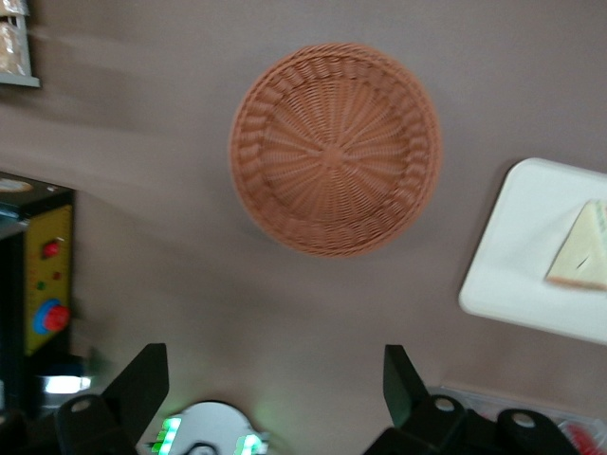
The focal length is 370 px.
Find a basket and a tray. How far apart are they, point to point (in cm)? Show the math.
Basket: pixel (335, 150), depth ~ 54.9 cm
Tray: pixel (527, 265), depth ~ 60.2 cm
Difference in the image plane ~ 36.7 cm
Depth difference = 60.2 - 54.9 = 5.3 cm
Total distance = sqrt(difference in the image plane**2 + depth difference**2) = sqrt(36.7**2 + 5.3**2) = 37.1 cm
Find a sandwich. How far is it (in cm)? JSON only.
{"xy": [580, 247], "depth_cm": 58.8}
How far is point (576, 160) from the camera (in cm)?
54.9
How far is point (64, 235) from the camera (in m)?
0.590
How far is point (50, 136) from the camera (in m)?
0.575
